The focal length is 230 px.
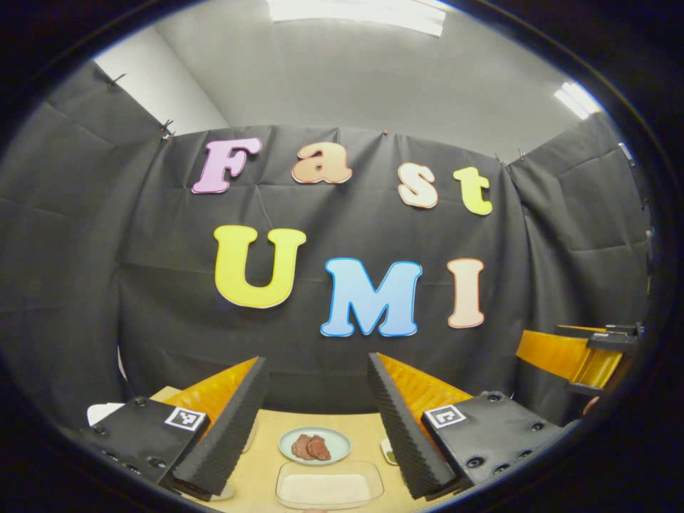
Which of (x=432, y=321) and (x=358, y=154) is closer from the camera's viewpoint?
(x=432, y=321)

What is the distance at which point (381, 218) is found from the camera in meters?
0.85

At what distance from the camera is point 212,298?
2.408ft

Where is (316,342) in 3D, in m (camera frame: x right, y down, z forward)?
(-0.085, 0.352, 0.763)

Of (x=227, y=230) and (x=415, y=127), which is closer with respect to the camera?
(x=227, y=230)

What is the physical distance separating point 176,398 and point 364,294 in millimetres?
755

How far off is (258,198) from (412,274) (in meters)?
0.69

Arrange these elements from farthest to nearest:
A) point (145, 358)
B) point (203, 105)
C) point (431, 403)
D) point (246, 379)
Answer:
point (203, 105) > point (145, 358) > point (246, 379) > point (431, 403)

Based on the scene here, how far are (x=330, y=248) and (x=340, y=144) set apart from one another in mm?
555

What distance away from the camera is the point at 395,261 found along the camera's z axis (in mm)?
825

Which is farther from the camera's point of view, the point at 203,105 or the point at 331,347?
the point at 203,105

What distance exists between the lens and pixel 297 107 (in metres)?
1.88

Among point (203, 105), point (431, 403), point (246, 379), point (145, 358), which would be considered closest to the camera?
point (431, 403)

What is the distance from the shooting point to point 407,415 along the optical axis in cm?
7.1

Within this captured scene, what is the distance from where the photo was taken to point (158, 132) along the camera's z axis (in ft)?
2.54

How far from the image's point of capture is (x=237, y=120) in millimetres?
2018

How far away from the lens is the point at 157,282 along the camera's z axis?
69.2 centimetres

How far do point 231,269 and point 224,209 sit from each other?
0.932ft

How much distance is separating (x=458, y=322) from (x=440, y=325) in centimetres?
8.6

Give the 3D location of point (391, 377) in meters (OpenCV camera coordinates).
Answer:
(0.030, 0.078, 0.111)

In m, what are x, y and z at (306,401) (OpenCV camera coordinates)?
(-0.123, 0.651, 0.720)

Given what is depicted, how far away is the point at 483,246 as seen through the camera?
0.82m

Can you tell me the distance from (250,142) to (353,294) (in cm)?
90.5
